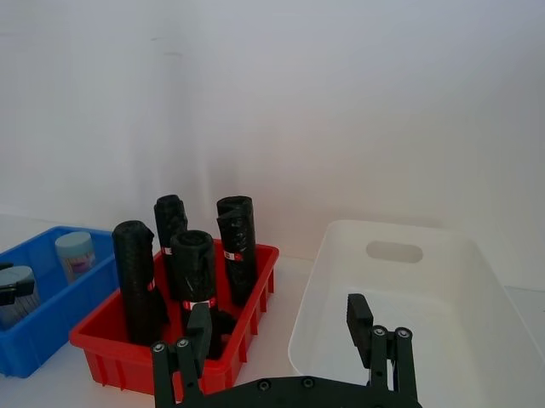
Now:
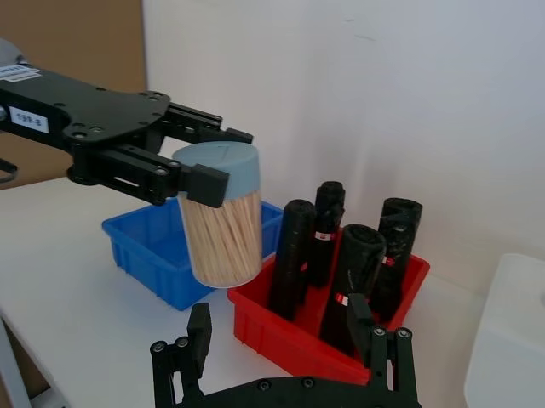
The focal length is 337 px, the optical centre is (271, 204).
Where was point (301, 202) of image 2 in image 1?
[130, 223]
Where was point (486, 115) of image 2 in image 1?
[289, 108]
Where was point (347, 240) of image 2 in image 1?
[175, 248]
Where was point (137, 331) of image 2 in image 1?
out of view
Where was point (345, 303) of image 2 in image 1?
[193, 308]
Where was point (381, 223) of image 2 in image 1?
[219, 224]
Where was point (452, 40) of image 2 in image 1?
[245, 48]
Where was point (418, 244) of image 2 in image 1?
[271, 233]
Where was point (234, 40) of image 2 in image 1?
[40, 69]
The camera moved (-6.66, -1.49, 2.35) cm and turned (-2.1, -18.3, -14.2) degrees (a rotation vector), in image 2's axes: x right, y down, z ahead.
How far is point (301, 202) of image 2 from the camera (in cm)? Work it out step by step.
In image 1: (130, 223)
Lens distortion: small
With the camera's turn undone = (130, 223) rotated by (2.1, 18.3, 14.2) degrees = (245, 190)
Shift in x = 245 - 301 = -56 px
Pixels from centre = 245 - 271 = -26 px
Depth = (focal length × move right - pixels from centre × move ahead) / shift = (337 × (-6.66) - (-26) × 2.35) / (-56) = (-2244.42 - (-61.1)) / (-56) = -2183.32 / (-56) = 39.0 cm
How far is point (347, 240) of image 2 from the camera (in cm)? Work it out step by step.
In image 1: (175, 248)
Lens distortion: small
With the camera's turn undone = (175, 248) rotated by (2.1, 18.3, 14.2) degrees = (278, 223)
Shift in x = 278 - 347 = -69 px
Pixels from centre = 278 - 271 = 7 px
Depth = (focal length × move right - pixels from centre × move ahead) / shift = (337 × (-6.66) - 7 × 2.35) / (-69) = (-2244.42 - 16.45) / (-69) = -2260.87 / (-69) = 32.8 cm
